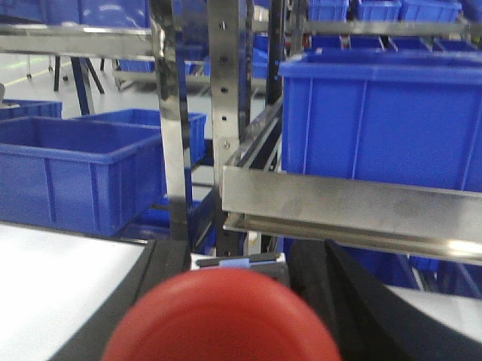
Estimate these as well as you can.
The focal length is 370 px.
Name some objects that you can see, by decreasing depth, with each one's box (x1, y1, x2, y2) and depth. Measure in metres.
blue plastic bin: [77, 108, 207, 164], 1.433 m
blue plastic bin: [0, 99, 63, 120], 1.323 m
blue plastic bin: [0, 118, 165, 235], 0.712 m
metal shelf rack: [0, 0, 482, 263], 0.545 m
blue plastic bin: [279, 52, 482, 192], 0.471 m

